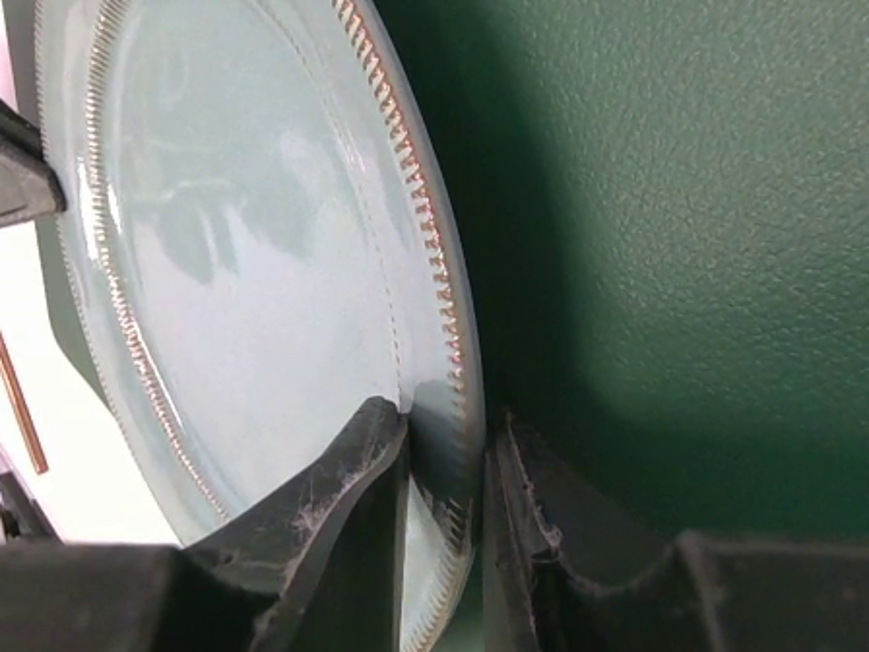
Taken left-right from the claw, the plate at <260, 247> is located 4.8 centimeters to the left.
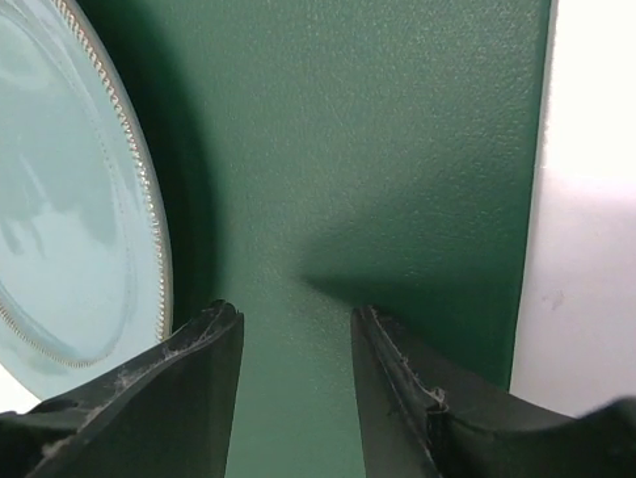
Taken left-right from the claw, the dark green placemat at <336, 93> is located 1.1 centimeters to the right.
